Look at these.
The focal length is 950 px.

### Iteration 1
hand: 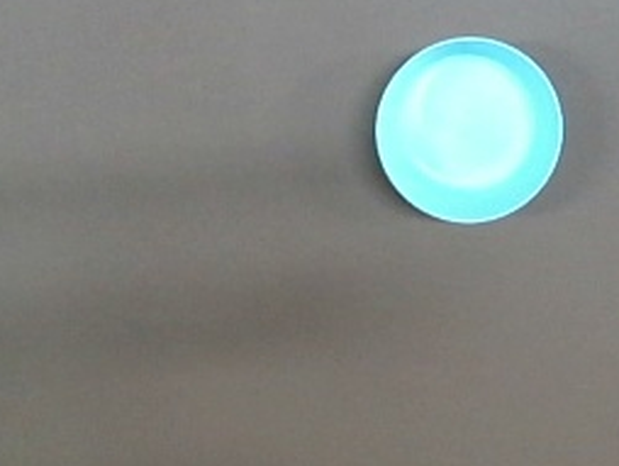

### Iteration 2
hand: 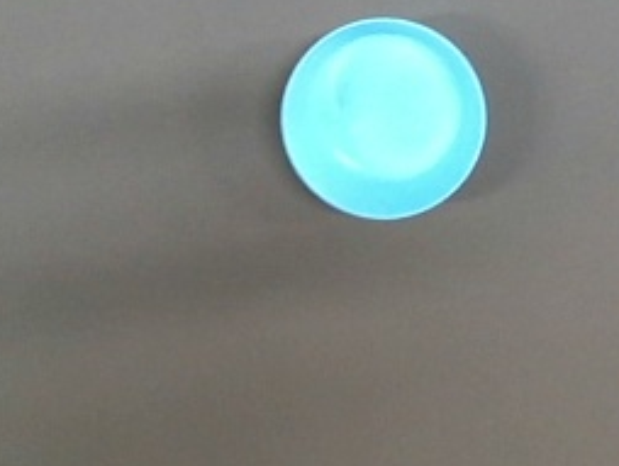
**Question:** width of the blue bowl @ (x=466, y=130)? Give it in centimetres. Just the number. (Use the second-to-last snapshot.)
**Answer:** 12.4

